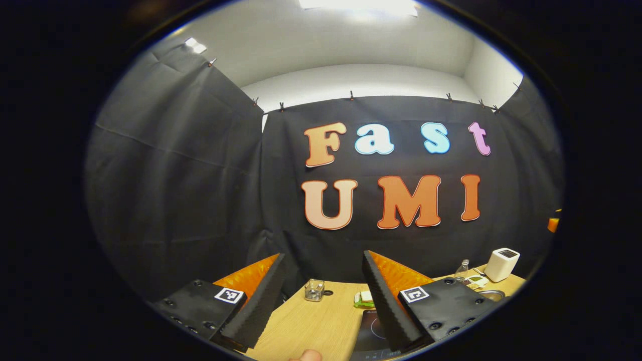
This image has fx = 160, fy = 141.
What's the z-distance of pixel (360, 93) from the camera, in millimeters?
Roughly 1188 millimeters from the viewpoint.
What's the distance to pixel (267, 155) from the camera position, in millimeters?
The camera is 1060 millimeters from pixel (267, 155).
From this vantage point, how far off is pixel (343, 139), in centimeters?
The camera is 94.5 centimeters from pixel (343, 139).
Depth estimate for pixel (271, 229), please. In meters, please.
I'd say 0.947 meters.
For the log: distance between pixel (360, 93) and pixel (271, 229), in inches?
The distance is about 55.7 inches.
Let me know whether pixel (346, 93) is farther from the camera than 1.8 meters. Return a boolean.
false
